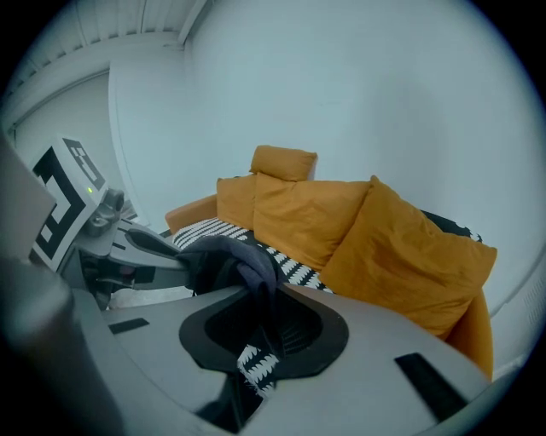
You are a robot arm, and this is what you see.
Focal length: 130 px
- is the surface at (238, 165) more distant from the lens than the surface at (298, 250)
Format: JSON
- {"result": true}
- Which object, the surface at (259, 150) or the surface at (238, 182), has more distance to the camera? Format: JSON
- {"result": "surface at (238, 182)"}
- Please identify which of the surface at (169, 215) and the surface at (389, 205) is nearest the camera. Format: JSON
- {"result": "surface at (389, 205)"}
